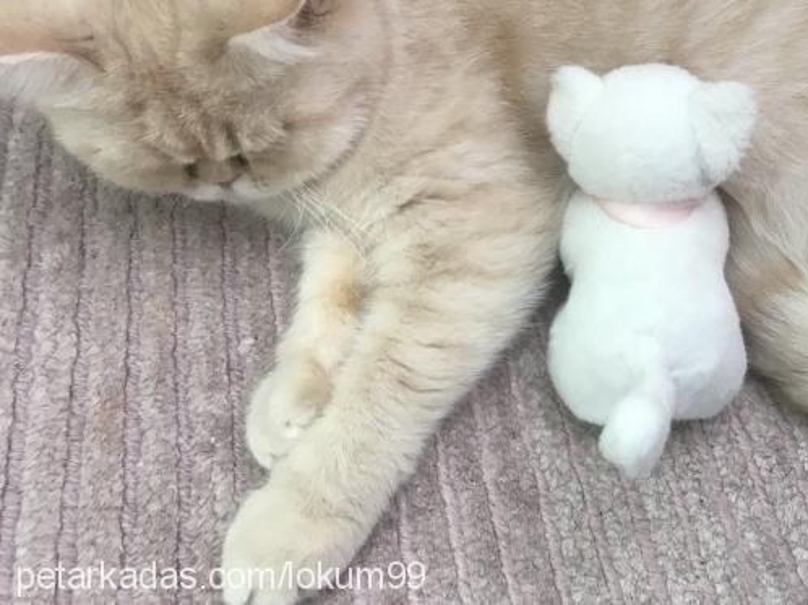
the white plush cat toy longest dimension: 5.7 inches
